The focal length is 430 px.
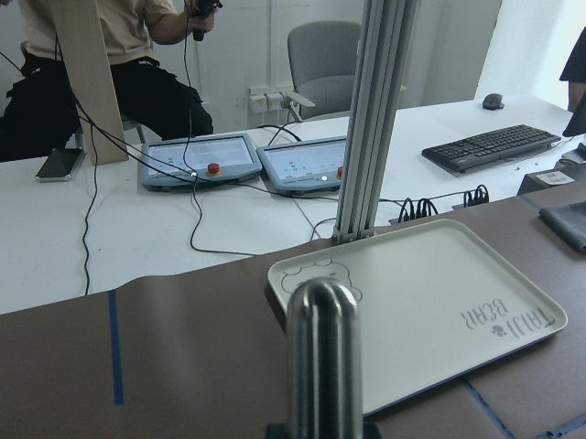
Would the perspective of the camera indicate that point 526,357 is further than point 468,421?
Yes

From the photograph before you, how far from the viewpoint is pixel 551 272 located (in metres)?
0.704

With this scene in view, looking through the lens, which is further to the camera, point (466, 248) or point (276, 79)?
point (276, 79)

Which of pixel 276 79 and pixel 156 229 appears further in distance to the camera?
pixel 276 79

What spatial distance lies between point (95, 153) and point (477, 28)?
6.727 ft

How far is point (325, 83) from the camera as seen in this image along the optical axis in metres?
2.119

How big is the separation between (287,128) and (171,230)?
58.5cm

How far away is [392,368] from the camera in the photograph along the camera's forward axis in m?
0.536

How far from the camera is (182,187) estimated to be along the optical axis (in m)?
1.054

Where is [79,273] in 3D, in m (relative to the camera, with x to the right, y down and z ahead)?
(-0.405, 0.098, 0.805)

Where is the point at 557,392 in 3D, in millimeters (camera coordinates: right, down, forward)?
(323, 210, 519)

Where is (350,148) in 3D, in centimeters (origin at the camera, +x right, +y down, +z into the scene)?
(8.5, -11.0, 63.6)

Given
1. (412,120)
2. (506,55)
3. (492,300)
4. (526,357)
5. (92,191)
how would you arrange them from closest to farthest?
(526,357) < (492,300) < (92,191) < (412,120) < (506,55)

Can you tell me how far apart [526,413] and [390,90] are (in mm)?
440

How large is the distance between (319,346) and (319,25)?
2.106 metres

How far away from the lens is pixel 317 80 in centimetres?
210.8

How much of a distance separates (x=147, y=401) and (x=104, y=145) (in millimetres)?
819

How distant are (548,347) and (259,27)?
2290 millimetres

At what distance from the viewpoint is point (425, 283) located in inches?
26.05

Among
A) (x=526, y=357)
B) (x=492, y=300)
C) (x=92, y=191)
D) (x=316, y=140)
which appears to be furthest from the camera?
(x=316, y=140)

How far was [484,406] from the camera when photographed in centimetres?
50.0

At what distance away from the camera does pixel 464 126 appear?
4.663 ft

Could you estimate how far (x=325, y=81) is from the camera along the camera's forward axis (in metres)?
2.123
